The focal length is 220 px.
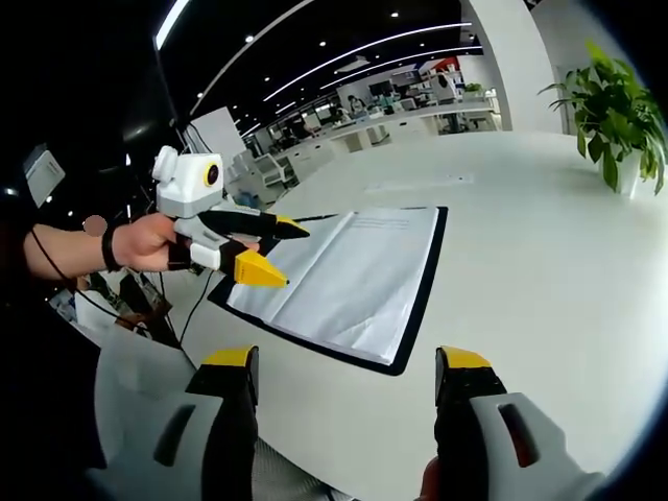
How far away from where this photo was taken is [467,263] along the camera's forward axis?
10.39 inches

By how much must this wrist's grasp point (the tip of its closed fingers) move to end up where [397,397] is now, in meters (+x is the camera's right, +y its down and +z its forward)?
(0.047, 0.071, 0.046)

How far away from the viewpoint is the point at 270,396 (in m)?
0.214

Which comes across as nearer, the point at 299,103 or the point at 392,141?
the point at 392,141

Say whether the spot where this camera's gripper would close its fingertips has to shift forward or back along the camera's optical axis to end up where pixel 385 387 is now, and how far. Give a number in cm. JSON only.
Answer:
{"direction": "forward", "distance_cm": 5.9}

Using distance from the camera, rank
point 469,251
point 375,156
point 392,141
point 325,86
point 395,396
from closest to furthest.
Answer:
point 395,396 → point 469,251 → point 375,156 → point 392,141 → point 325,86

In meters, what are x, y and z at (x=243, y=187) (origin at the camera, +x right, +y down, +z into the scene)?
(-1.930, -1.328, 3.859)

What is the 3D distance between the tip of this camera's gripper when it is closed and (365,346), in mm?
99

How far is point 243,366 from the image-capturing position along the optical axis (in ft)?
0.260

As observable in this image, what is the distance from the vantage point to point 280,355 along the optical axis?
0.262 meters

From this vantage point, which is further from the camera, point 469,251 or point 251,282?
point 469,251

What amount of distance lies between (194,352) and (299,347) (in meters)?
0.244

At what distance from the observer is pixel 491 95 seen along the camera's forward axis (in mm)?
2789

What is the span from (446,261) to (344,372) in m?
0.196

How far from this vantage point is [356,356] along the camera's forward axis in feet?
0.732

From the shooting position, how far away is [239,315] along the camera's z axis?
1.191 feet

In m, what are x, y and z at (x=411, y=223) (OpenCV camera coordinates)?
(0.122, -0.055, 0.373)

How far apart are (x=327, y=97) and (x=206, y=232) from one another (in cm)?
585.2

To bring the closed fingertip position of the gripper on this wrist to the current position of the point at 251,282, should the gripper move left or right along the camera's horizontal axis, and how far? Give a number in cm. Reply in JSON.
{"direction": "left", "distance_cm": 8.4}

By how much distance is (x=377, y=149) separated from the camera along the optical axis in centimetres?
100.6

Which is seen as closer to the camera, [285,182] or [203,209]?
[203,209]

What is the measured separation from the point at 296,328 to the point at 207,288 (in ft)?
1.253

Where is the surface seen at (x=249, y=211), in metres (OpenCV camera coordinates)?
(-0.116, -0.055, 0.256)

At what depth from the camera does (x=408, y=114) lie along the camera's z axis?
7.397ft

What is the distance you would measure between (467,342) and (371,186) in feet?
1.698

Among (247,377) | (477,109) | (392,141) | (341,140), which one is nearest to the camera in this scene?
(247,377)

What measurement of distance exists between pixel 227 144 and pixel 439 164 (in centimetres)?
472.2
